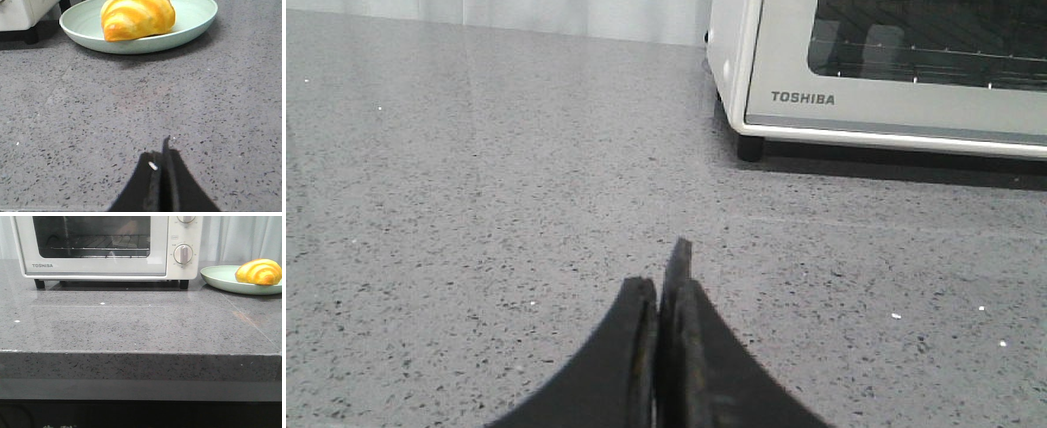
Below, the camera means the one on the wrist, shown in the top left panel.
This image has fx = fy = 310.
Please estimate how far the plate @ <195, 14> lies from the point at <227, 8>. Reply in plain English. The plate @ <195, 14> and the point at <227, 8> are 3.1 in apart.
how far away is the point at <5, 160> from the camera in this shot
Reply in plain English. The distance between the lens and the point at <5, 160> is 9.0 in.
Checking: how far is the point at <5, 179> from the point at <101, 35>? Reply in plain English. As the crow flies, the point at <5, 179> to the point at <101, 35> is 8.9 in.
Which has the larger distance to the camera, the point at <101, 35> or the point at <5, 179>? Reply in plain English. Given the point at <101, 35> and the point at <5, 179>, the farther one from the lens is the point at <101, 35>.
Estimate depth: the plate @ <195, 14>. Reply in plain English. From the lens, the plate @ <195, 14> is about 16.1 in away.
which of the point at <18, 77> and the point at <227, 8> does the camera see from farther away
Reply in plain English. Of the pair the point at <18, 77> and the point at <227, 8>, the one farther out is the point at <227, 8>.
